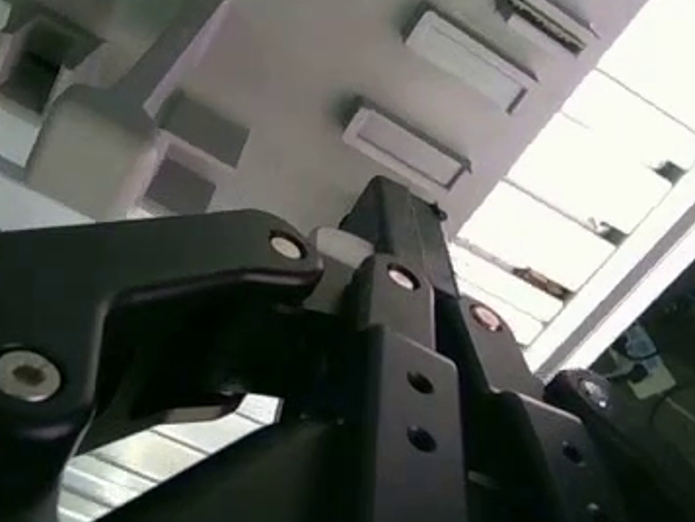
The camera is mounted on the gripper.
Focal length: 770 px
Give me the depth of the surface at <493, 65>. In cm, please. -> 31.1 centimetres
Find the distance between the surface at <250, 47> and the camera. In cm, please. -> 32.0 centimetres
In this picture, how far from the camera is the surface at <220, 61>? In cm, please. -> 32.4 centimetres
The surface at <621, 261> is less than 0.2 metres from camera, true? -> no
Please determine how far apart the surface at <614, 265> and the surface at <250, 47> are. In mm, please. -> 203 millimetres
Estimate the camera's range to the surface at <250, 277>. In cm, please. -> 10.6 centimetres
